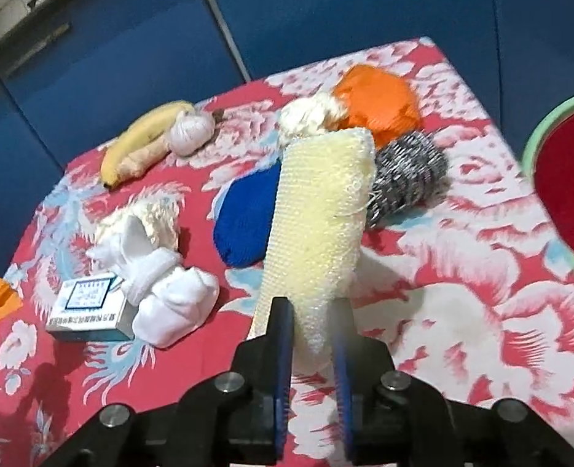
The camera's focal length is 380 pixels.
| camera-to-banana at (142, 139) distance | 41.9 centimetres |
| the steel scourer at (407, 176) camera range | 20.5 centimetres |
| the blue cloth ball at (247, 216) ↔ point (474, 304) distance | 14.7 centimetres |
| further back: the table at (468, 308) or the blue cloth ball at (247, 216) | the blue cloth ball |
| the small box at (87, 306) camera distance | 24.8 centimetres |
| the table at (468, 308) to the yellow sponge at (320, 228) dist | 10.3 centimetres |
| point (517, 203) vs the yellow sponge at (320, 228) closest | the yellow sponge at (320, 228) |
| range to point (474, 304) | 17.2 centimetres |
